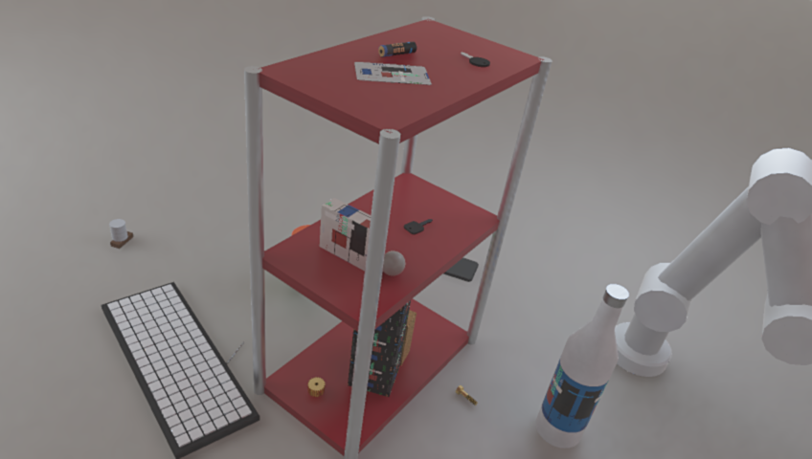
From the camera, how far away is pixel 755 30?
331.7cm

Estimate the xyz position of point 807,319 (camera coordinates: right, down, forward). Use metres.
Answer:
(0.559, 0.126, 0.854)

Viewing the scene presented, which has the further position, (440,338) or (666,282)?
(440,338)

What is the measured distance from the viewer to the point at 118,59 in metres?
1.974

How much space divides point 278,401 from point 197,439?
132 millimetres

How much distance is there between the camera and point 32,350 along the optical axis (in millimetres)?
1005

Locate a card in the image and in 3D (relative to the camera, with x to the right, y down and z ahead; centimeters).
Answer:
(392, 73), at (-1.6, -18.4, 72.2)

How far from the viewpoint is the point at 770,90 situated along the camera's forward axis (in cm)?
253.3

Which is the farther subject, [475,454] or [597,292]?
[597,292]

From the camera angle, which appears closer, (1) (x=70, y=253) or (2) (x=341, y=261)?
(2) (x=341, y=261)

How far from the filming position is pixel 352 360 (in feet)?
3.178

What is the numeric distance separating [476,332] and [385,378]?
225mm

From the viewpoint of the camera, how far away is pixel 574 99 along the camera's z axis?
2.180m

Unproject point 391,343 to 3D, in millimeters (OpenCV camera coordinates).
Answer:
(-22, 173, 927)

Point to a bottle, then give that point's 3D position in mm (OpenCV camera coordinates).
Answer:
(581, 374), at (253, 209, 884)

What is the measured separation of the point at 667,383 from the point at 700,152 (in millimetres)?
1087

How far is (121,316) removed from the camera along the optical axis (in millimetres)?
1065

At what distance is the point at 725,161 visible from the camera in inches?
75.76

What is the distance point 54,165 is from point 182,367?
744mm
